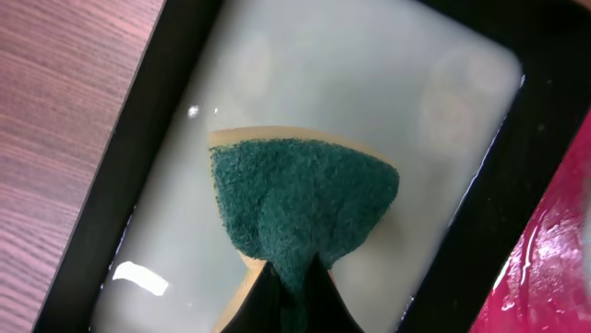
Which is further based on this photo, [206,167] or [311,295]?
[206,167]

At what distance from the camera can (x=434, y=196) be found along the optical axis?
17.3 centimetres

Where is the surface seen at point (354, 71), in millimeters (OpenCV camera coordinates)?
(32, -53, 166)

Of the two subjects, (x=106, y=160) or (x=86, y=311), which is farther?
(x=86, y=311)

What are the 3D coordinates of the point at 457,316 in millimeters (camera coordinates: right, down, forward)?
(81, 75, 149)

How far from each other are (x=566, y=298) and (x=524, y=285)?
1.13 inches

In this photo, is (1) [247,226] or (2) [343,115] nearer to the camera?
(1) [247,226]

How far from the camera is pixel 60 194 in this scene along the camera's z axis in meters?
0.169

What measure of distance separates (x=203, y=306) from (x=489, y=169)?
0.599ft

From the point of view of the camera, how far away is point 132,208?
0.167 meters

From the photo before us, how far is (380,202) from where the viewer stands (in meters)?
0.103

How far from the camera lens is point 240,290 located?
0.176m

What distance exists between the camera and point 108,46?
163 mm

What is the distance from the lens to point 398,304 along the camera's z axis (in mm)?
180

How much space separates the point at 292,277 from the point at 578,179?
19.4cm

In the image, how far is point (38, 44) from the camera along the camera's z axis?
161 millimetres

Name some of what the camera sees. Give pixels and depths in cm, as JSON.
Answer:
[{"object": "red tray", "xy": [545, 269], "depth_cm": 18.3}, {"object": "grey tray", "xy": [388, 84], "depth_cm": 16.7}, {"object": "teal sponge", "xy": [300, 203], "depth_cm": 9.4}]

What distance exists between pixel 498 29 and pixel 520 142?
61 mm
